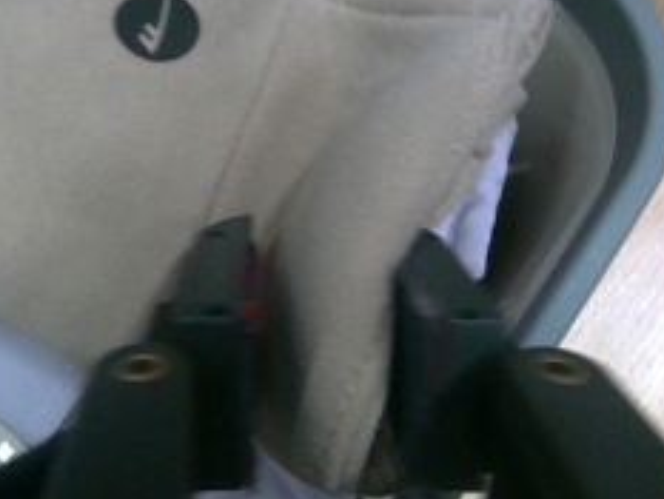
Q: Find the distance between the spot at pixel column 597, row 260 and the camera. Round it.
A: Approximately 10 cm.
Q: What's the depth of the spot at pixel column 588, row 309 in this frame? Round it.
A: Approximately 18 cm.
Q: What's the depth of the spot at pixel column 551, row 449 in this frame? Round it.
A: Approximately 6 cm.
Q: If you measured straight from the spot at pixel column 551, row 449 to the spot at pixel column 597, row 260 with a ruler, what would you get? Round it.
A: Approximately 5 cm.
